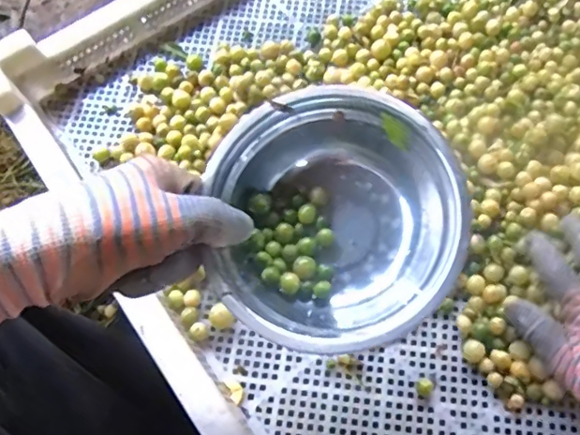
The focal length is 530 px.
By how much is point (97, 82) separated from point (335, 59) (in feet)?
0.799

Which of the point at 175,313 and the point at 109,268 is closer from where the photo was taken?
the point at 109,268

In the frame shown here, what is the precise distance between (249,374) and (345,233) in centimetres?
15.8

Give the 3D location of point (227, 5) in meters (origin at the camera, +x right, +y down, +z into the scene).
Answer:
(-0.068, -0.233, 0.590)

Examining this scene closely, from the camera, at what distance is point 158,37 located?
23.02 inches

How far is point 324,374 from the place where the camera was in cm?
41.9

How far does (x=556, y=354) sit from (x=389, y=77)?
29.3cm

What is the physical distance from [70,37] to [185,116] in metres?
0.145

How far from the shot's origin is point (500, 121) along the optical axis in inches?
19.14

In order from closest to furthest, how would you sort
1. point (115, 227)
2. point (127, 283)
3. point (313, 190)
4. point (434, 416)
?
point (115, 227) < point (127, 283) < point (313, 190) < point (434, 416)

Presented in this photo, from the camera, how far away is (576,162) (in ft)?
1.509

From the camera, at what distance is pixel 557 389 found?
1.272 ft

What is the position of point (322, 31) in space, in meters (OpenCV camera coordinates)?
(0.035, -0.195, 0.557)

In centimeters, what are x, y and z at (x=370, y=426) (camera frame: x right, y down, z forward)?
(6.1, 15.8, 40.2)

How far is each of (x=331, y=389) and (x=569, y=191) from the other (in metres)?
0.262

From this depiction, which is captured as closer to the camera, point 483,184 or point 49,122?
point 483,184

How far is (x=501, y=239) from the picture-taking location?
43.3cm

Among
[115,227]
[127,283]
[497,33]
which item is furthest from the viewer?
[497,33]

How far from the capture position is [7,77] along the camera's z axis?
502 millimetres

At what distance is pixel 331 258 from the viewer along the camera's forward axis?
33.7 centimetres

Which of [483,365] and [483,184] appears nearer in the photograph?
[483,365]

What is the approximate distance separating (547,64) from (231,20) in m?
0.328

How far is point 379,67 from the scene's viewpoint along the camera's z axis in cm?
53.0
